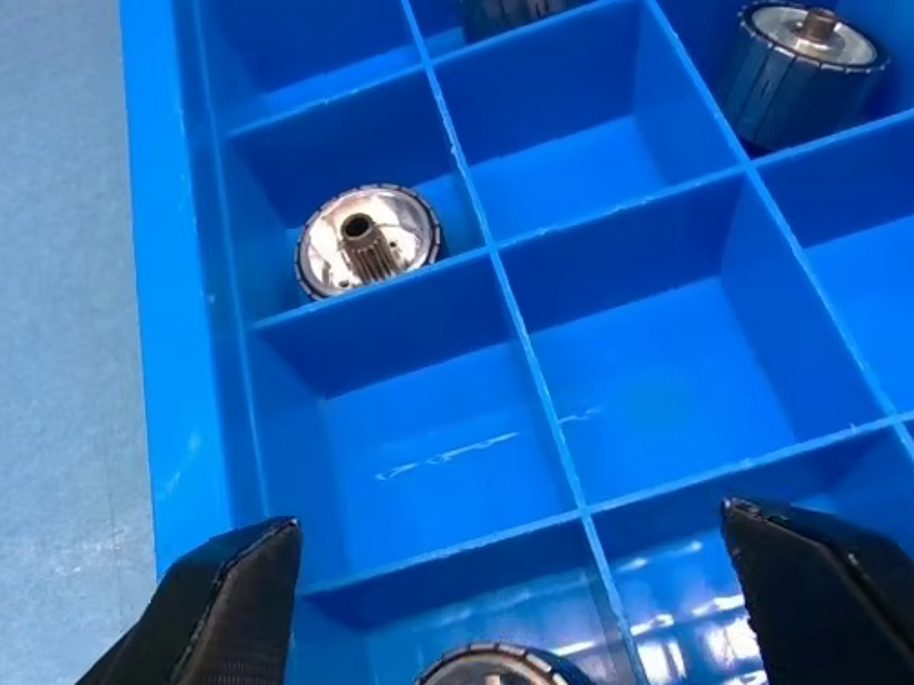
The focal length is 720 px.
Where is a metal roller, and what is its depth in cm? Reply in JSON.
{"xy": [802, 69], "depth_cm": 15.4}
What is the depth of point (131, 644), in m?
0.069
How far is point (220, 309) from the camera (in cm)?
13.5
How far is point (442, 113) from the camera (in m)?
0.163
